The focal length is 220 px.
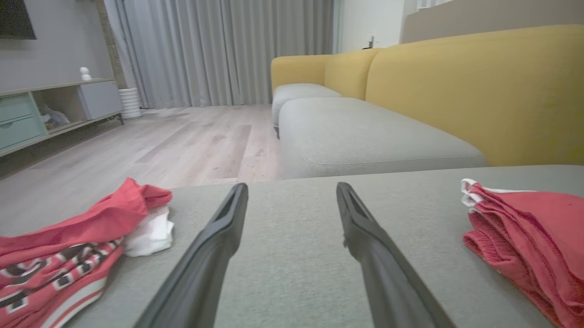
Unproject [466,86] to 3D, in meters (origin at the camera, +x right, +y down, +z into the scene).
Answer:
(0.595, -0.298, 0.739)

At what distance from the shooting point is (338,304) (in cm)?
19.1

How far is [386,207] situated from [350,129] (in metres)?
0.47

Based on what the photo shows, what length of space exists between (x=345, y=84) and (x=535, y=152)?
5.090ft

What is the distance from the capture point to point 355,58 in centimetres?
172.7

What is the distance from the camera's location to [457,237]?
0.828 feet

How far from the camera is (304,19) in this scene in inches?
126.14

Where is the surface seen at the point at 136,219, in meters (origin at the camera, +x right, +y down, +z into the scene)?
(-0.178, 0.053, 0.249)

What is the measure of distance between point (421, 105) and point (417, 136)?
0.40 metres

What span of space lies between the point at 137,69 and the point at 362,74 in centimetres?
335.7

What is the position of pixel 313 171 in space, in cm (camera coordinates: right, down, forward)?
(5.7, -0.4, 59.0)

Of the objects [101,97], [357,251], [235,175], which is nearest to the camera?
[357,251]

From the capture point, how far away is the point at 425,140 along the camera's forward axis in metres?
0.66

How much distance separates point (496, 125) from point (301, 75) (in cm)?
241.8

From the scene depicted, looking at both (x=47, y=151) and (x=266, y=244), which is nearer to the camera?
(x=266, y=244)

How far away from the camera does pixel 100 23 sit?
2.41 m

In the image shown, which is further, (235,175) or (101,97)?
(101,97)

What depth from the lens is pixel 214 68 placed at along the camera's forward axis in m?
3.35

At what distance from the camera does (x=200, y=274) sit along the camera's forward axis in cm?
6.0

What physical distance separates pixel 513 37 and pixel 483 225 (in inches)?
28.75

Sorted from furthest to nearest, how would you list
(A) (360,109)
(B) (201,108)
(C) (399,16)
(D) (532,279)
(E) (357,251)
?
(B) (201,108), (C) (399,16), (A) (360,109), (D) (532,279), (E) (357,251)

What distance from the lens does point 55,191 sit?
1152mm

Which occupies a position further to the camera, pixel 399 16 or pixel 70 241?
pixel 399 16
